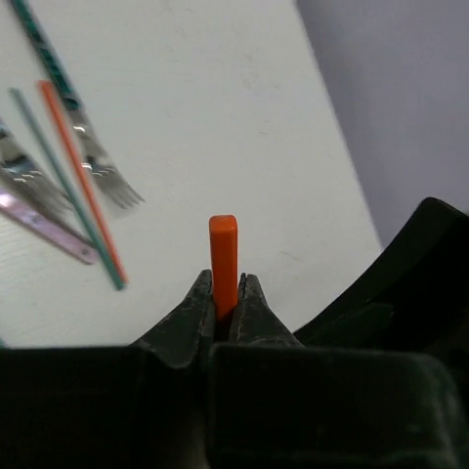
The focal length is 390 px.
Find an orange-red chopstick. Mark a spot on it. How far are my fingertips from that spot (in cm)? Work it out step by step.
Where the fingertips would meet: pixel (231, 281), depth ≈ 14.9 cm
Orange-red chopstick: pixel (48, 90), depth ≈ 33.0 cm
Forward = object depth − fingertip depth = 33.0 − 14.9 = 18.1 cm
Right of the fingertips ≈ -16.6 cm
Down from the fingertips ≈ -14.5 cm
Straight-line distance = √(forward² + right² + down²) = √(18.1² + (-16.6)² + (-14.5)²) = 28.5 cm
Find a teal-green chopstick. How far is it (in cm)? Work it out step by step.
Location: (17, 95)
Edge pixels: (13, 88), (122, 288)
Size in the image = √((122 − 13)² + (288 − 88)²) = 228 px
Physical size ≈ 18.9 cm
Depth = focal length × physical size ÷ size in the image = 390 × 18.9 ÷ 228 = 32.3 cm
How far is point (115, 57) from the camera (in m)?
0.38
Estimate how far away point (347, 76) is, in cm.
66.7
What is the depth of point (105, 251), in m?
0.34
